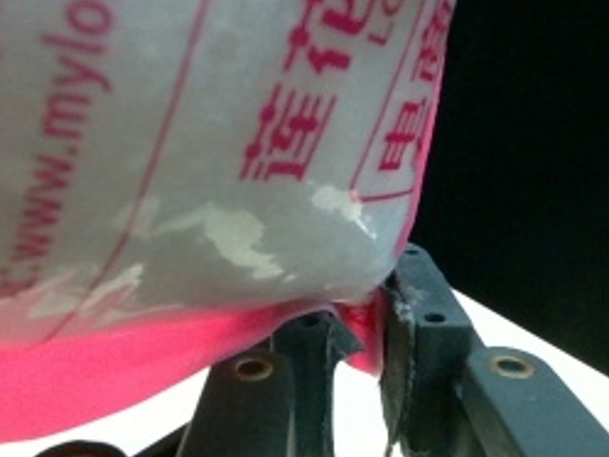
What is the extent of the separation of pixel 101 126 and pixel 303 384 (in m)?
0.05

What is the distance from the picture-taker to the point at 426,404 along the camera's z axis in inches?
3.08

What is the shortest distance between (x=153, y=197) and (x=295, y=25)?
22mm

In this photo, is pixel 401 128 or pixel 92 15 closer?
pixel 92 15

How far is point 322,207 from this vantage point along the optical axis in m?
0.07

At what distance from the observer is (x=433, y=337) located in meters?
0.07

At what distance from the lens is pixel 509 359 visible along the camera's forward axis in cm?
7.2

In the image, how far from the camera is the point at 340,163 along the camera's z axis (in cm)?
6.6

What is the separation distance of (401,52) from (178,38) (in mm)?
28

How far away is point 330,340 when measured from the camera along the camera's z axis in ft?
0.27

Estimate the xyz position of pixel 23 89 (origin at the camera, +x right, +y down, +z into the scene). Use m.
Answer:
(-0.022, -0.011, 0.042)

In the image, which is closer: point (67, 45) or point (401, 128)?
point (67, 45)

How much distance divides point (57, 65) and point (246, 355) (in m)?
0.05

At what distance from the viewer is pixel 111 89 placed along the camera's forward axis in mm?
45

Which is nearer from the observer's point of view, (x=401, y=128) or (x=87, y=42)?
(x=87, y=42)

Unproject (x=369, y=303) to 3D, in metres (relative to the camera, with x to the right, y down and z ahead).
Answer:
(0.011, 0.013, 0.092)

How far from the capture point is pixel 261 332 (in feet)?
0.27

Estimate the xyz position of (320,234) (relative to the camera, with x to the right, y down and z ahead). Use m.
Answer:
(0.002, 0.001, 0.071)

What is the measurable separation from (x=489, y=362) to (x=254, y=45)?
5.1 centimetres

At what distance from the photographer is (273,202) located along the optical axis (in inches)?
2.50
